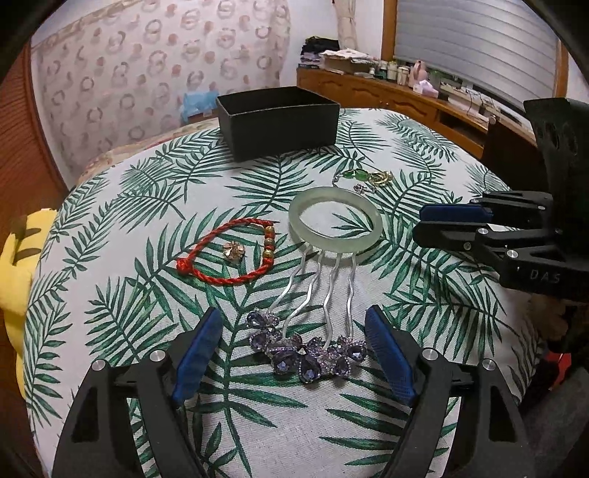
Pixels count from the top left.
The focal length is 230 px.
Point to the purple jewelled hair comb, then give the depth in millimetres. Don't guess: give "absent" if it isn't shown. (309, 349), 100 mm
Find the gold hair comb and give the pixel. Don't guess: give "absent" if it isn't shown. absent
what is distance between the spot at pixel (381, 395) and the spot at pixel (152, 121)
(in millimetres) 2227 mm
